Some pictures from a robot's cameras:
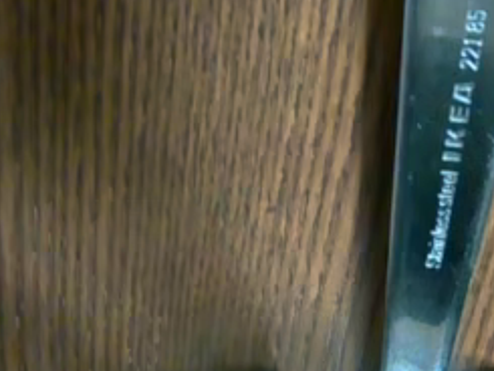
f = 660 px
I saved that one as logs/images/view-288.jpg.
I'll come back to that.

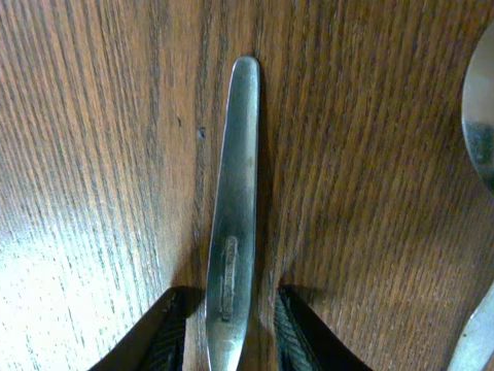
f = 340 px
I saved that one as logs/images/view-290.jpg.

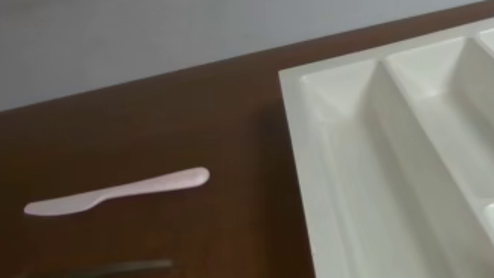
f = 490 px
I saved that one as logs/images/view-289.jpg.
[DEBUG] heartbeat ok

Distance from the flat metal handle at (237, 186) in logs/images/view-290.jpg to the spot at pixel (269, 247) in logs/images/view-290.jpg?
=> Just about 23 millimeters.
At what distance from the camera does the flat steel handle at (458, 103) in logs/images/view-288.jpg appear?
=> It's 69 millimeters away.
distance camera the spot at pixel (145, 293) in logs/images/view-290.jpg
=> Maybe 95 millimeters.
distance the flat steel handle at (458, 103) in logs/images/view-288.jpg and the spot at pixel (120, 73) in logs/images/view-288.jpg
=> The distance is about 40 millimeters.
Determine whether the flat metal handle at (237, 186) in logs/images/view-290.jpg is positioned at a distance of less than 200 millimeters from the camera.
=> yes
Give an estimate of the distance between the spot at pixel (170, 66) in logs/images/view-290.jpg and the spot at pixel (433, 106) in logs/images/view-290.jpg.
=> About 59 millimeters apart.
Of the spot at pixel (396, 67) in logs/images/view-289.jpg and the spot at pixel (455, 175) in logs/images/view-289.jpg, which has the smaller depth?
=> The spot at pixel (455, 175) in logs/images/view-289.jpg is in front.
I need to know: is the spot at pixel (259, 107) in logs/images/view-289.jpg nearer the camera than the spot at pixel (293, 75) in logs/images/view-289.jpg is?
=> no
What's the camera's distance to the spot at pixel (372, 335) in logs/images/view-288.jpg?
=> Estimated at 91 millimeters.
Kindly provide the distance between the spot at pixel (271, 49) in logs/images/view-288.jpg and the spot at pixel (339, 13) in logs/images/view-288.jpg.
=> Just about 9 millimeters.
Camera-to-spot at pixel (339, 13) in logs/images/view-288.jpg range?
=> It's 72 millimeters away.
